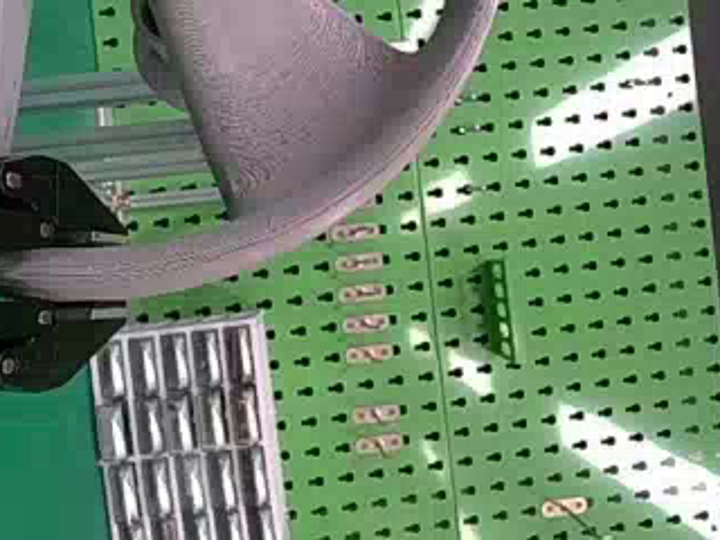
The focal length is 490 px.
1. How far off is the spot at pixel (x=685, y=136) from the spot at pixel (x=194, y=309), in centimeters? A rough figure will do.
87 centimeters
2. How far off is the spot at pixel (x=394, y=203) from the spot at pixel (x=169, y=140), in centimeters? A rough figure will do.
48 centimeters
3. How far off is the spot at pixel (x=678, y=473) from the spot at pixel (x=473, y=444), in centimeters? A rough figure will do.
35 centimeters
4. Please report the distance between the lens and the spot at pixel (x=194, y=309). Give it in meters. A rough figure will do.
0.76 meters
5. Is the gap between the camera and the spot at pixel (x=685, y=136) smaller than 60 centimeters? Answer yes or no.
no
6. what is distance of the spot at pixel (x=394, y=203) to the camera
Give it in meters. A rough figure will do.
0.80 meters
